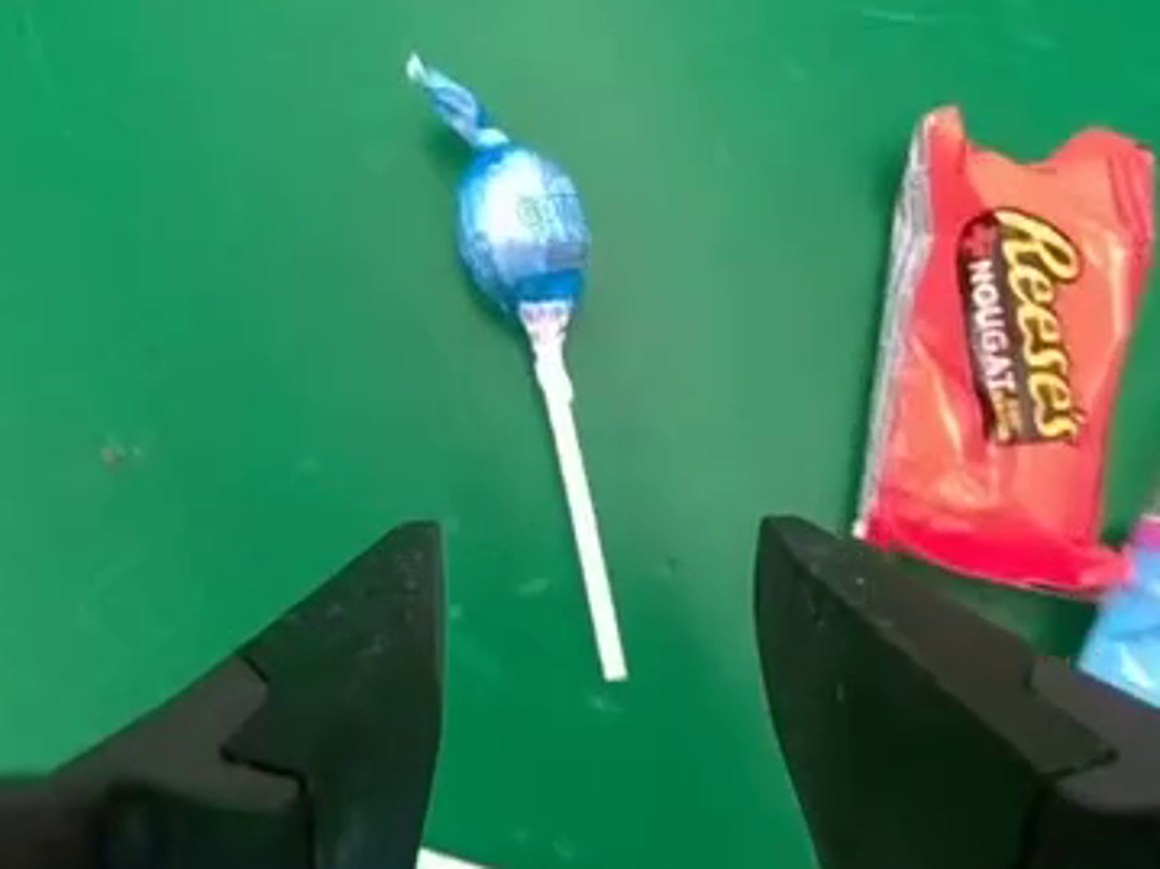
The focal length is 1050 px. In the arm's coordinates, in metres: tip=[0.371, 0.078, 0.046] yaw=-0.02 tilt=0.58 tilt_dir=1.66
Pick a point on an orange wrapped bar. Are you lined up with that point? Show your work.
Orange wrapped bar: at (1009, 347)
Where the gripper would land: (593, 605)
Offset right in the picture ≈ 0.056 m
Offset up in the picture ≈ 0.034 m
Picture right, in the arm's axes = (cos(yaw), sin(yaw)) = (cos(-0.02), sin(-0.02)) = (1.000, -0.020)
Picture up, in the arm's axes = (-sin(yaw), cos(yaw)) = (0.020, 1.000)
Move = offset right × picture right + offset up × picture up = 0.056 × (1.000, -0.020) + 0.034 × (0.020, 1.000) = (0.057, 0.033) m
New position = tip + move = (0.371, 0.078) + (0.057, 0.033) = (0.428, 0.111) m
Distance to move = √(0.057² + 0.033²) = 0.066 m
Lined up (within 0.02 m)? 0.066 ≥ 0.02, so no
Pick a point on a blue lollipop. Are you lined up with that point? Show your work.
Blue lollipop: at (525, 234)
Where the gripper would land: (593, 605)
Offset right in the picture ≈ -0.009 m
Offset up in the picture ≈ 0.052 m
Picture right, in the arm's axes = (cos(yaw), sin(yaw)) = (cos(-0.02), sin(-0.02)) = (1.000, -0.020)
Picture up, in the arm's axes = (-sin(yaw), cos(yaw)) = (0.020, 1.000)
Move = offset right × picture right + offset up × picture up = -0.009 × (1.000, -0.020) + 0.052 × (0.020, 1.000) = (-0.008, 0.052) m
New position = tip + move = (0.371, 0.078) + (-0.008, 0.052) = (0.363, 0.130) m
Distance to move = √((-0.008)² + 0.052²) = 0.053 m
Lined up (within 0.02 m)? 0.053 ≥ 0.02, so no
